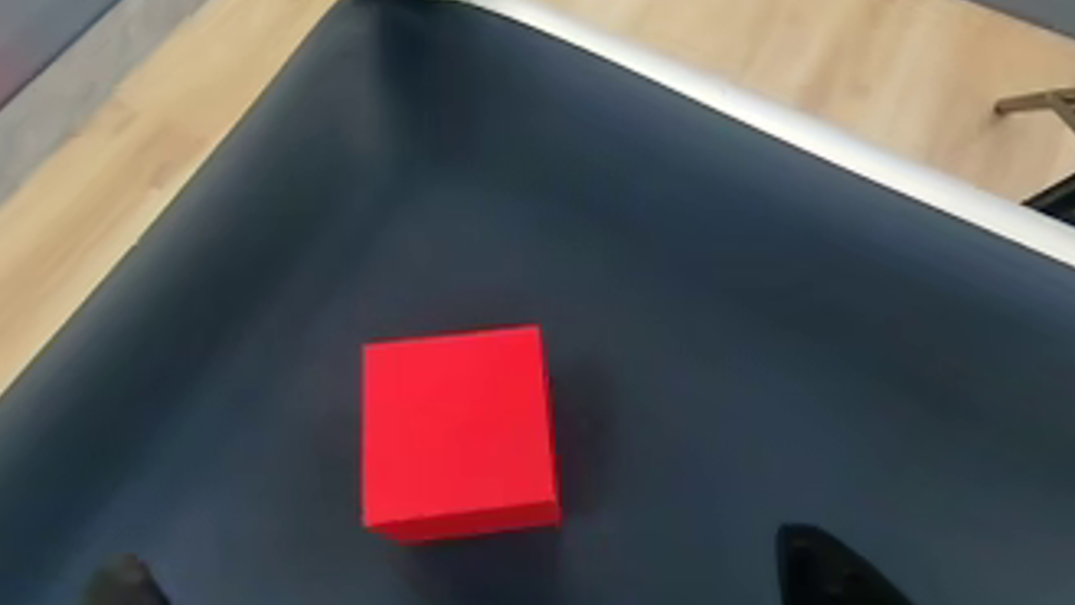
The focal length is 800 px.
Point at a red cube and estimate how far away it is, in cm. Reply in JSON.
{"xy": [462, 433], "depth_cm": 12.9}
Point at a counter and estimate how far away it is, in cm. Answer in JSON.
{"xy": [985, 459], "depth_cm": 15.5}
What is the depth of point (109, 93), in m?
1.17
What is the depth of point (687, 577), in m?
0.15
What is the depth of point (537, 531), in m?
0.15
